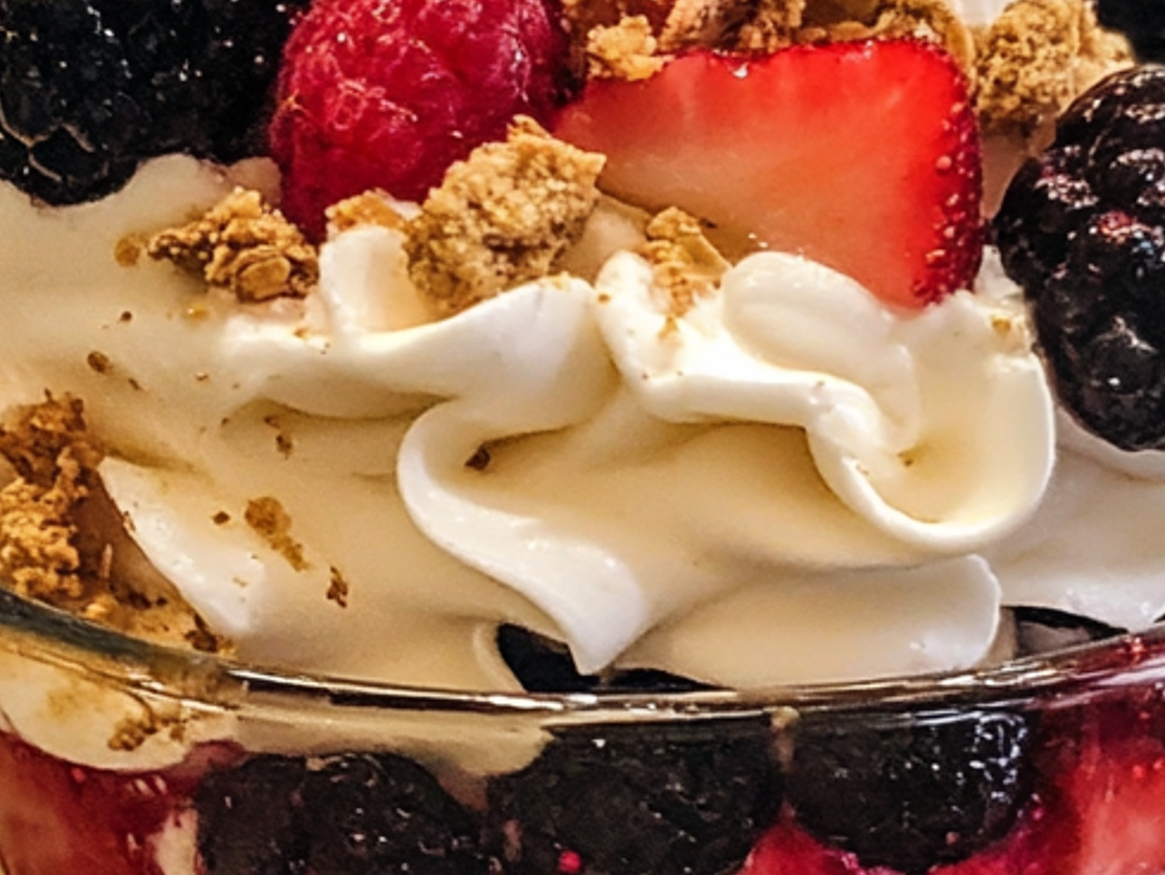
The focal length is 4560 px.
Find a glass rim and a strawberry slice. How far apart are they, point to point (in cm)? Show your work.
Glass rim: at (695, 707), depth ≈ 27.8 cm
Strawberry slice: at (807, 153), depth ≈ 29.7 cm
Gap across the image ≈ 3.6 cm
Depth gap = 29.7 - 27.8 = 1.9 cm
Total distance = √(gap across the image² + depth gap²) = √(3.6² + 1.9²) = 4.1 cm
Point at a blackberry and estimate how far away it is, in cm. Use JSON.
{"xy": [127, 3], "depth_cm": 29.4}
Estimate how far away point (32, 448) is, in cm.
30.2
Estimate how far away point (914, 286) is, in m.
0.296
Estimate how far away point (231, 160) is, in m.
0.306
